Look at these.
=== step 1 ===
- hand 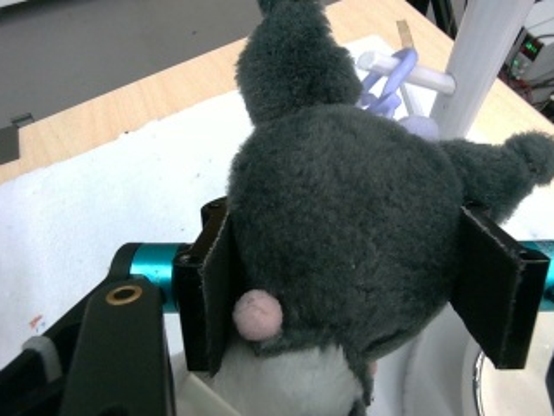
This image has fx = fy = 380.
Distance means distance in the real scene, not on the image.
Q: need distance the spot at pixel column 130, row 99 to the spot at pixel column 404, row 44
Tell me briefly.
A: Estimated: 0.287 metres.
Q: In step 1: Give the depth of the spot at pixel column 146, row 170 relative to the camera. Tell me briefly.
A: 0.319 metres or so.
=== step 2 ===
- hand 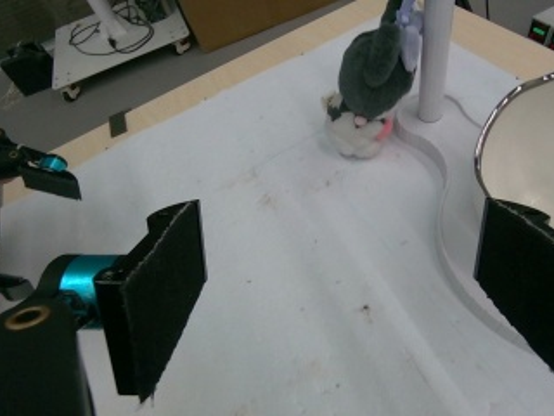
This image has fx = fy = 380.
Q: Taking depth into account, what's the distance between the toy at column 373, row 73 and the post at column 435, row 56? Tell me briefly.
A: Somewhere around 0.064 metres.
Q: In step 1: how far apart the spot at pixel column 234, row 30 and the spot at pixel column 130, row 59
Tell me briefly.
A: Somewhere around 0.386 metres.
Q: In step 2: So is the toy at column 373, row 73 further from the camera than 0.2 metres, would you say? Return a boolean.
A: True
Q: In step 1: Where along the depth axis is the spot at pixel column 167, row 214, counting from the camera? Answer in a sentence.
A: It's about 0.295 metres away.
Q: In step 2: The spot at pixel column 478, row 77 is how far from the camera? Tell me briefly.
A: Estimated at 0.350 metres.
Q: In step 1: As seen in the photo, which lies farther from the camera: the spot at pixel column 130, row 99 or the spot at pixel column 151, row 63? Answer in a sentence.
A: I think the spot at pixel column 151, row 63.
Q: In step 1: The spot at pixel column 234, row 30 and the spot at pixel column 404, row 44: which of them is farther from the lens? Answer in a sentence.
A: It would be the spot at pixel column 234, row 30.
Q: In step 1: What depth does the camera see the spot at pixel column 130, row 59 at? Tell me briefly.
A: 1.365 metres.
